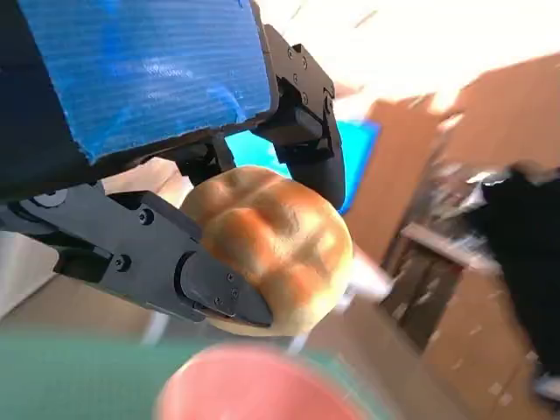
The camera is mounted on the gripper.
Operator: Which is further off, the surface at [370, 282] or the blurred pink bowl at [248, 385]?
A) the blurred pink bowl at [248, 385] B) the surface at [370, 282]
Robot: B
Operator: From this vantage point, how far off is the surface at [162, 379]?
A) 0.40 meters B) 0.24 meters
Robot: A
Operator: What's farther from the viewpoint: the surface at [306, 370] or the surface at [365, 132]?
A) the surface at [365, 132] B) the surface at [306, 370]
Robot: A
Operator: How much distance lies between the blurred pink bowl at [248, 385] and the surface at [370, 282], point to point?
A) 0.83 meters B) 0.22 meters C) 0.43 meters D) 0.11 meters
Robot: A
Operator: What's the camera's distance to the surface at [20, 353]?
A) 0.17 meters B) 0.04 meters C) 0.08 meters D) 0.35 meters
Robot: D
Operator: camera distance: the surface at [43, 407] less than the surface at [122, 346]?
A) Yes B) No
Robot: A
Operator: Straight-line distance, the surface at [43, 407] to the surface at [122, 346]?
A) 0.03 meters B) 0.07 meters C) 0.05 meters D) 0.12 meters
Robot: D
